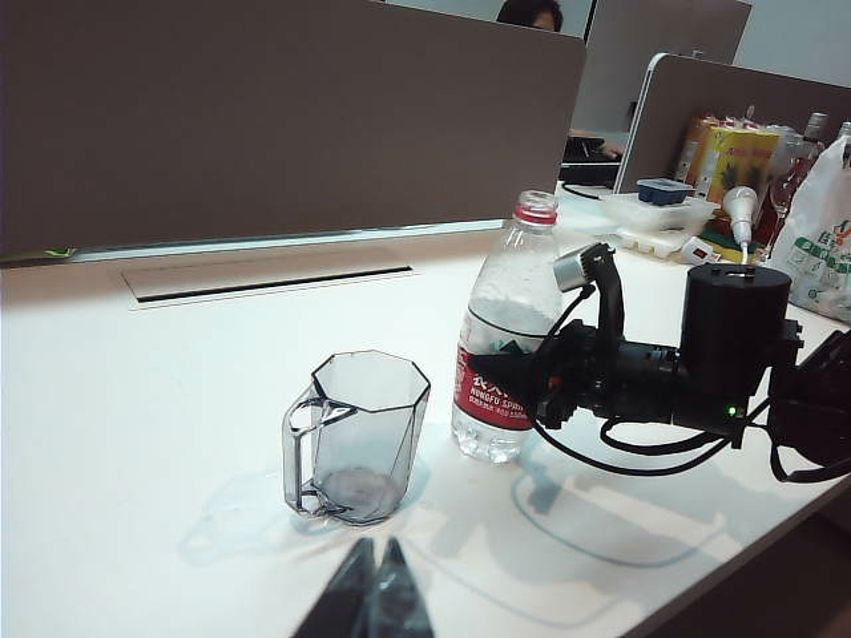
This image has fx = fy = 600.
**I'm curious how wide the mug is. Answer in a sentence.**
That'd be about 3.7 inches.

**I'd like to know the distance between the bottle near column 515, row 298 and the mug near column 386, row 395. Tell me briefly.**
roughly 4.8 inches

**If I'm looking through this camera, how far away is the mug? Tell me briefly.**
About 18.0 inches from the camera.

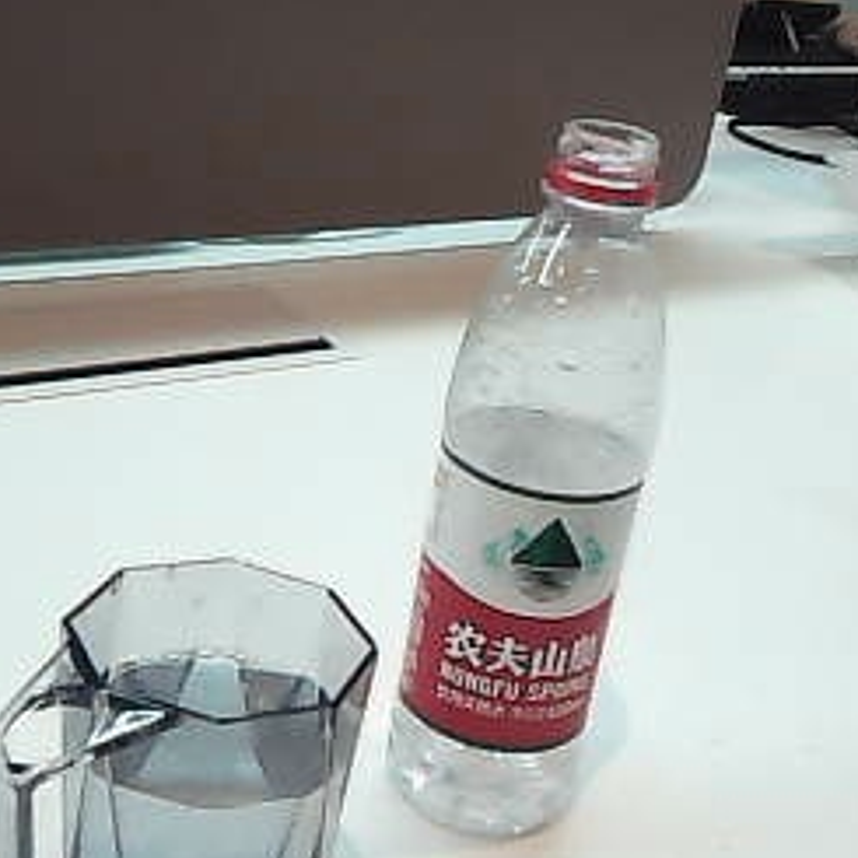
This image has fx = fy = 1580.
**I'm curious how wide the bottle near column 558, row 372 is. Answer in a sentence.**
That'd be about 2.3 inches.

**If I'm looking through this camera, how far away is the bottle near column 558, row 372? Tell me briefly.**
About 18.0 inches from the camera.

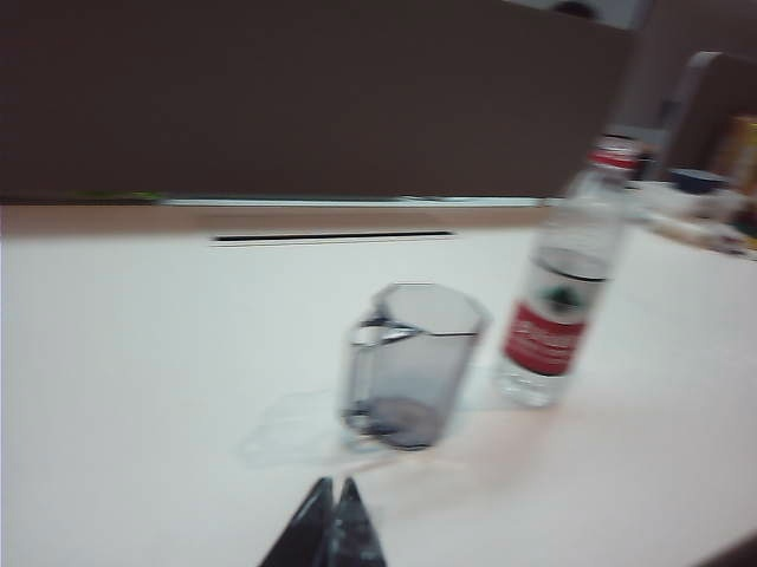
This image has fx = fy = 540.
**If I'm looking through this camera, how far away is the bottle? Tell me briefly.**
About 16.4 inches from the camera.

